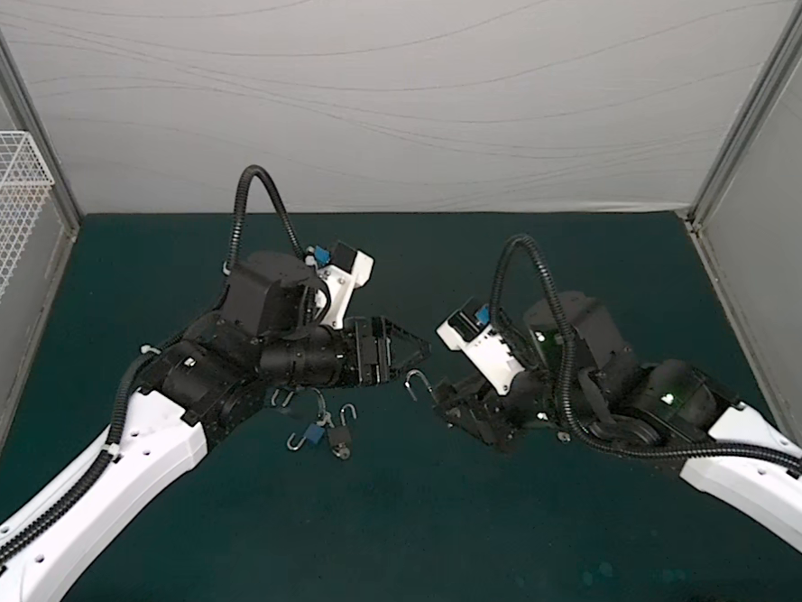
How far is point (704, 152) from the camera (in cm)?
117.7
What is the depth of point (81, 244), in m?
1.220
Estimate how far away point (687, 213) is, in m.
1.286
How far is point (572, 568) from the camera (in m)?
0.845
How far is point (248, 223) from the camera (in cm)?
55.8
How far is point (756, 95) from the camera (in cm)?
106.7
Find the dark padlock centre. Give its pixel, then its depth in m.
(341, 447), 0.942 m
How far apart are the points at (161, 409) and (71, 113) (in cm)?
76.8
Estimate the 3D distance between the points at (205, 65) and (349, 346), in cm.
61.8
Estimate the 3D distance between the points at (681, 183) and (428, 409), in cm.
79.5
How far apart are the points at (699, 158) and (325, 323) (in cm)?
88.2
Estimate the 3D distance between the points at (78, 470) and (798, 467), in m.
0.513
